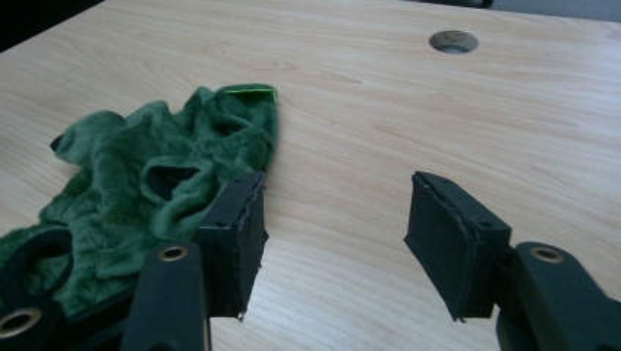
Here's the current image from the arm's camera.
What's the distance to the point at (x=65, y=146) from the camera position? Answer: 24.1 centimeters
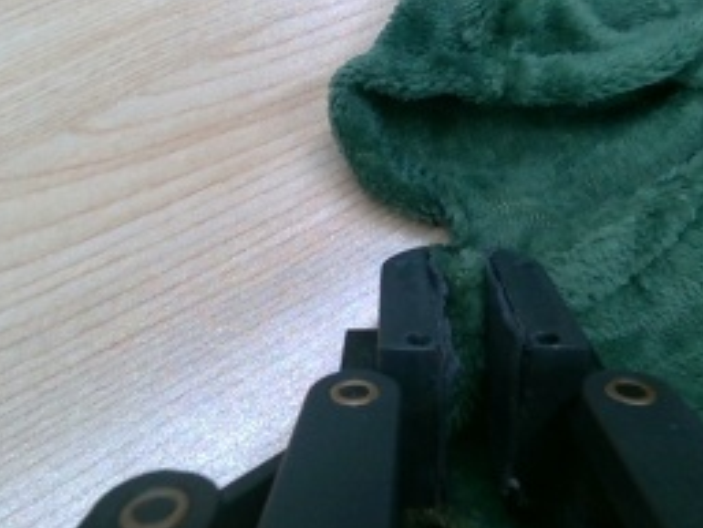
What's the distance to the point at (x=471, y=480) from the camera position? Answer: 8.3 centimeters
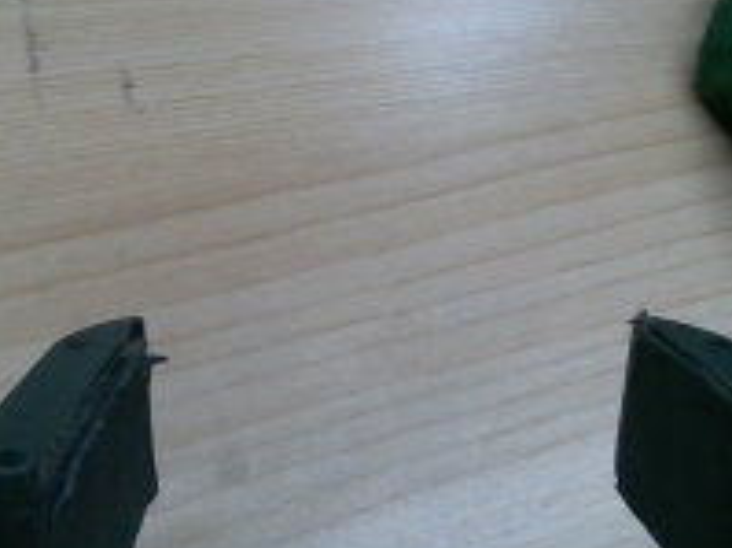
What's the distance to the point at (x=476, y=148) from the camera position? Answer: 20.0 centimeters
